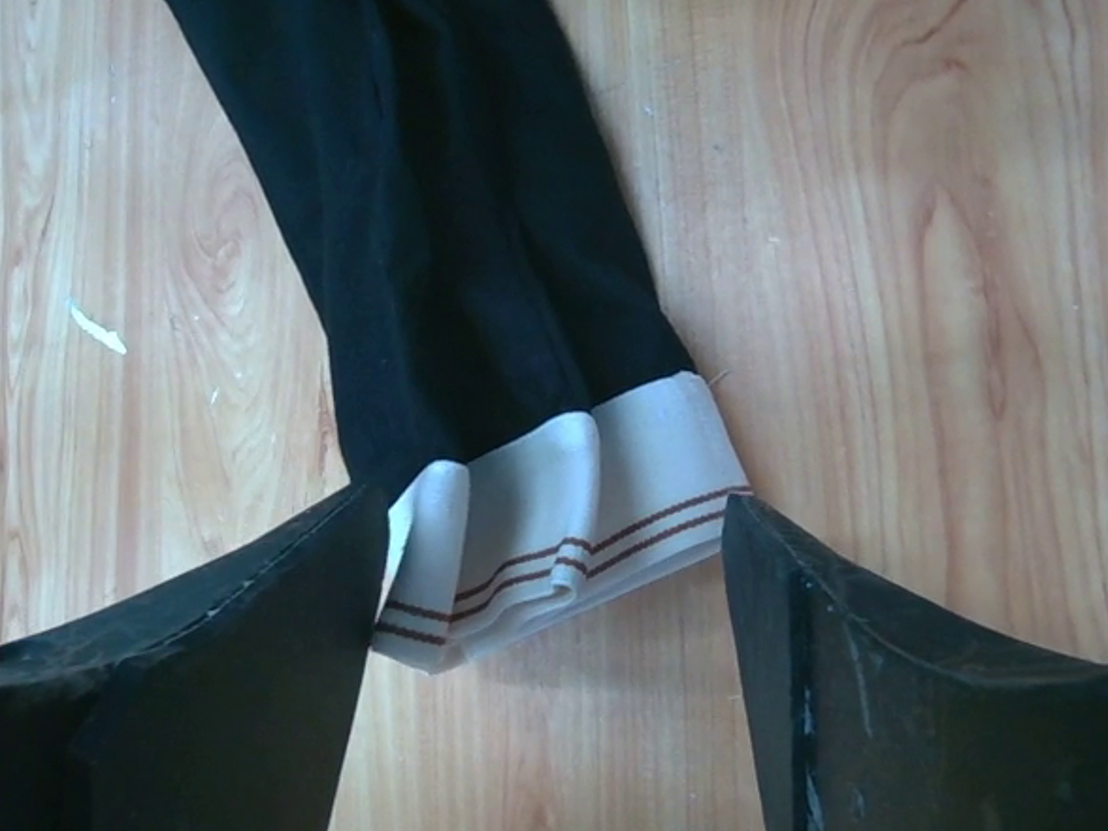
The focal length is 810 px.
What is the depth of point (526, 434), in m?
0.16
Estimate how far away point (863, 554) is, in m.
0.17
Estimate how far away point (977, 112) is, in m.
0.17
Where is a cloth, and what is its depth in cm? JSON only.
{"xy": [528, 415], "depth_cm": 16.0}
